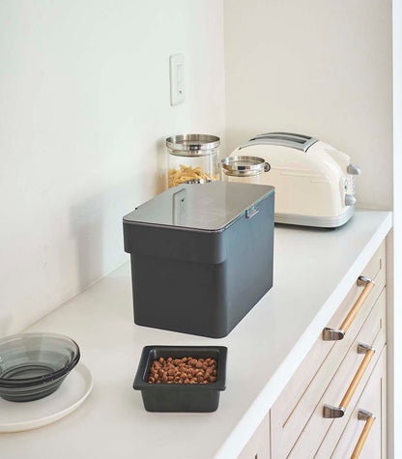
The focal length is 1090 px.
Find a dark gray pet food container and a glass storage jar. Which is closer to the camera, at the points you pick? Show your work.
Dark gray pet food container: at (200, 255), depth ≈ 188.6 cm
Glass storage jar: at (192, 158), depth ≈ 240.8 cm
Comparison: 188.6 < 240.8
Closer to the camera: dark gray pet food container
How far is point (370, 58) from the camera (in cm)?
250.4
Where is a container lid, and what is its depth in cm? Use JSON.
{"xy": [200, 205], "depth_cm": 201.2}
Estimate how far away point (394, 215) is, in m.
2.577
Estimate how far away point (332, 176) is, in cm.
240.6
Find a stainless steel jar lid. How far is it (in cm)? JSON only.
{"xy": [192, 145], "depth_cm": 230.3}
